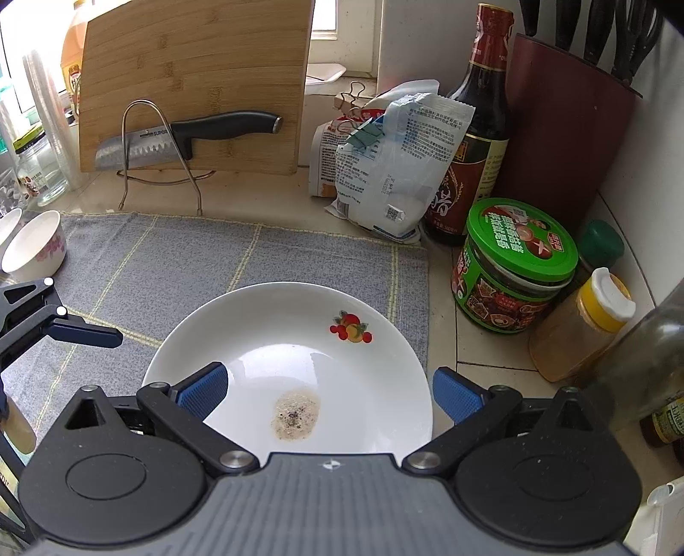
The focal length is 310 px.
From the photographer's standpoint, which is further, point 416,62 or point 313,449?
point 416,62

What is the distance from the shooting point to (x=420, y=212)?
0.281 meters

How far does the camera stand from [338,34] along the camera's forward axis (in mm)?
335

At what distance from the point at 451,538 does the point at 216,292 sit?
0.277 meters

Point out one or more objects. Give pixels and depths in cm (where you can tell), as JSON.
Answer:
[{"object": "small white bowl", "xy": [36, 246]}, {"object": "top plate", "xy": [342, 368], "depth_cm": 21.6}, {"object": "green-lidded jar", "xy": [513, 265], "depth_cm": 19.7}, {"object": "knife", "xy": [184, 137], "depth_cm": 28.8}, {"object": "cutting board", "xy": [197, 77], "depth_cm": 26.6}]

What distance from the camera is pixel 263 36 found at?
237mm

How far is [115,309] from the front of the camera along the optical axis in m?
0.268

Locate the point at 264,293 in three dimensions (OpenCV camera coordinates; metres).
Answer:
(-0.048, 0.000, 0.227)

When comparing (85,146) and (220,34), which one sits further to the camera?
(85,146)

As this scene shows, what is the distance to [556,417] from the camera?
0.205 ft

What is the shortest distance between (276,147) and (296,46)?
109 millimetres

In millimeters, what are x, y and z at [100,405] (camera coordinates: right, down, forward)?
(-63, 31, 66)

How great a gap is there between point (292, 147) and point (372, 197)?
0.095m

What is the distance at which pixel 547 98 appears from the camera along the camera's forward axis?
18.0cm

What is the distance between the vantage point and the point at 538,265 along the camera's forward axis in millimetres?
194

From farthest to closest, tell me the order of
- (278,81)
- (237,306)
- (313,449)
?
1. (278,81)
2. (237,306)
3. (313,449)

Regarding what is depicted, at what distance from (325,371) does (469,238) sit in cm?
15.5

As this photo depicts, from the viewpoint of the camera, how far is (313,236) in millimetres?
323
